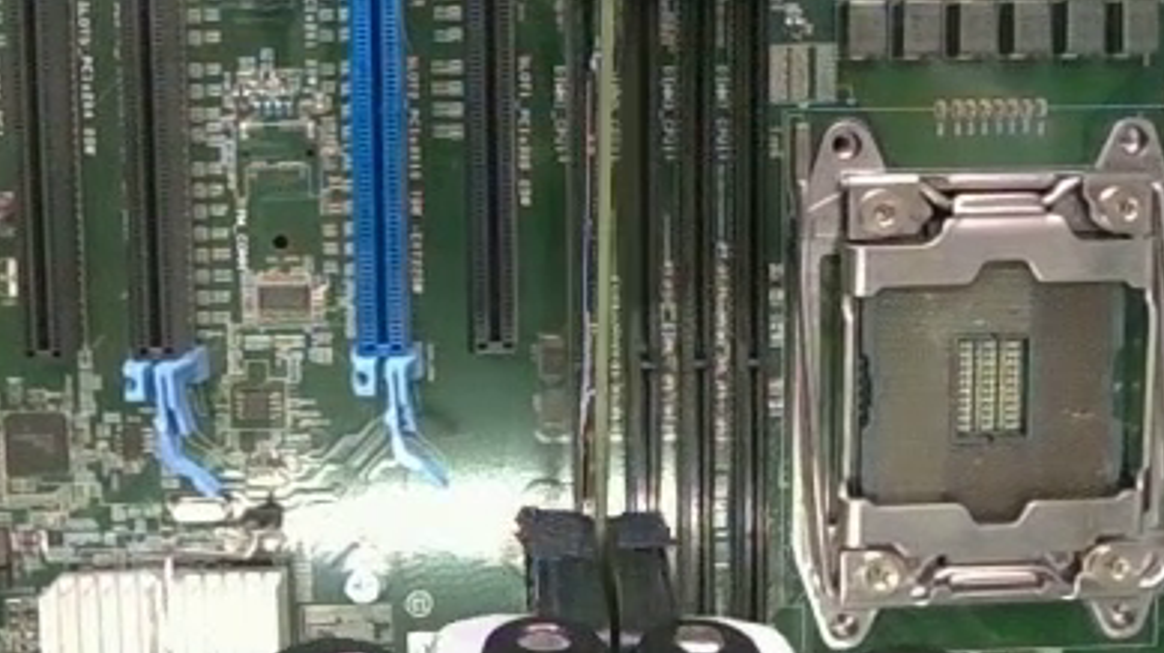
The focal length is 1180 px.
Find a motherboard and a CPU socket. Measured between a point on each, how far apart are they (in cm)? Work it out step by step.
Motherboard: pixel (812, 91), depth ≈ 22.6 cm
CPU socket: pixel (991, 423), depth ≈ 23.0 cm
Difference in the image plane ≈ 7.4 cm
Depth difference = 23.0 − 22.6 = 0.4 cm
Total distance = √(difference in the image plane² + depth difference²) = √(7.4² + 0.4²) = 7.4 cm
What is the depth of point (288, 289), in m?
0.225
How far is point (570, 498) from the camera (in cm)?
23.0
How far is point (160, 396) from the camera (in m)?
0.212
